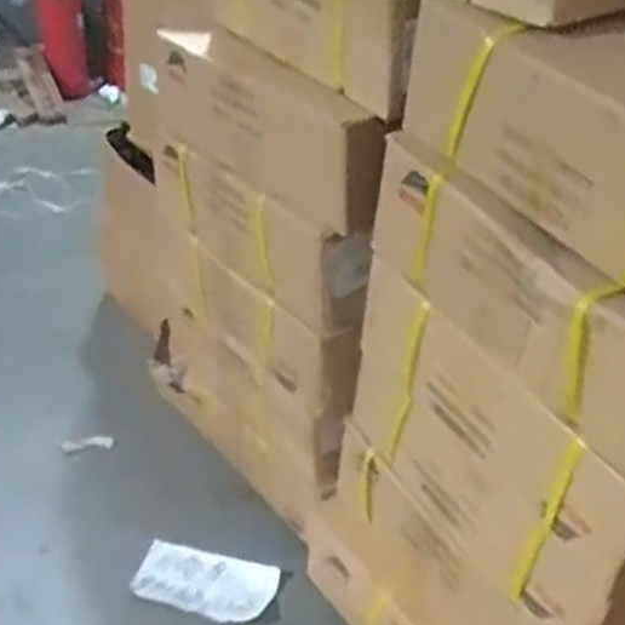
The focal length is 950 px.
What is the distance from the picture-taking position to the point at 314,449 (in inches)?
57.57

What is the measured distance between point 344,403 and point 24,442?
758 millimetres

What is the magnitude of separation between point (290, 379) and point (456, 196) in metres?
0.506

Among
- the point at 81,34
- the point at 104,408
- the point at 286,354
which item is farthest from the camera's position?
the point at 81,34

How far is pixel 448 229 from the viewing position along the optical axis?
3.331 ft

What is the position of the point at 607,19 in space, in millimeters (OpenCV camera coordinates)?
(310, -307, 980)

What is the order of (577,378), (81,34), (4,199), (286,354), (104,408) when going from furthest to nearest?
(81,34) → (4,199) → (104,408) → (286,354) → (577,378)

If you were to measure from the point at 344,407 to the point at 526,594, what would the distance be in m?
0.376

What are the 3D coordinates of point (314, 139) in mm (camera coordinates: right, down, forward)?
(2, -224, 1222)

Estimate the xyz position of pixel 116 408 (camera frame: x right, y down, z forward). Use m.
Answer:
(-0.380, 0.186, 1.857)

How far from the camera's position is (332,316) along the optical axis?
4.307 ft

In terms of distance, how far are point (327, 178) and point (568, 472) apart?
18.64 inches

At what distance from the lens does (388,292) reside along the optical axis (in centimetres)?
118.5

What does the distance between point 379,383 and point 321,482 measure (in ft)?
0.926

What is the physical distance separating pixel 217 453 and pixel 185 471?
0.071m

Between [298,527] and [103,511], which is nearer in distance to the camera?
[298,527]

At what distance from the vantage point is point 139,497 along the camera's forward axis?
5.732 feet

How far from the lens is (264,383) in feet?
4.937

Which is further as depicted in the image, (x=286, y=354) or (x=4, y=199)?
(x=4, y=199)

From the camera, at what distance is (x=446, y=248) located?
102.5 cm

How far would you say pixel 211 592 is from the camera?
1573 millimetres

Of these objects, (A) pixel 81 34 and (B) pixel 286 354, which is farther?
(A) pixel 81 34

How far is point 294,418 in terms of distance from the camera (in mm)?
1470
